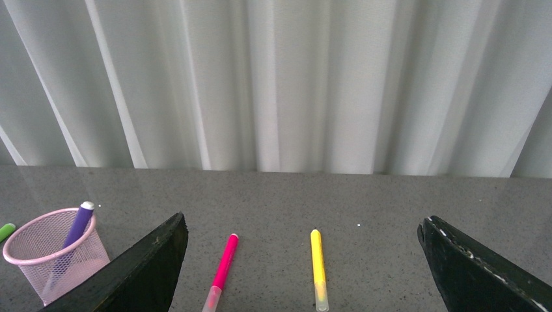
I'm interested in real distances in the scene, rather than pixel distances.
the point at column 238, row 274 to the point at column 218, row 61 dist:
36.7 centimeters.
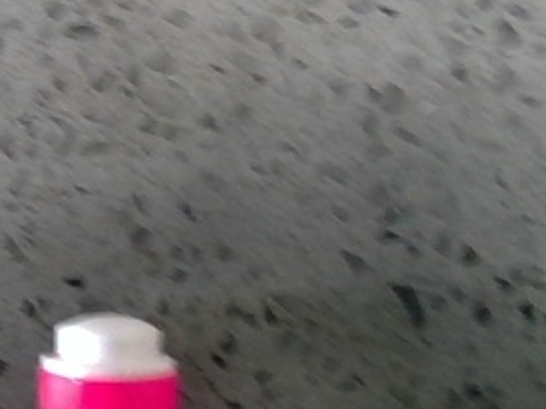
the point at column 231, row 58 to the point at column 457, row 169 dist:
2.9 centimeters.
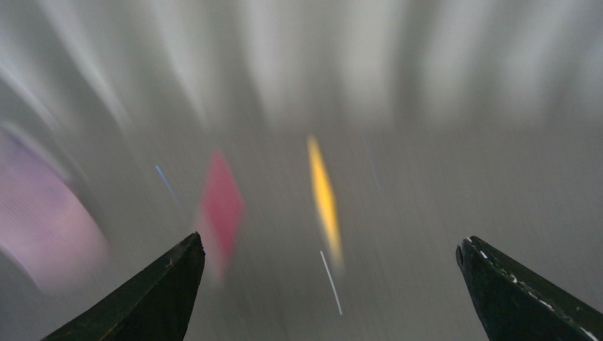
the point at column 581, row 310 to the point at column 156, row 193 dist:
45.4 centimeters.
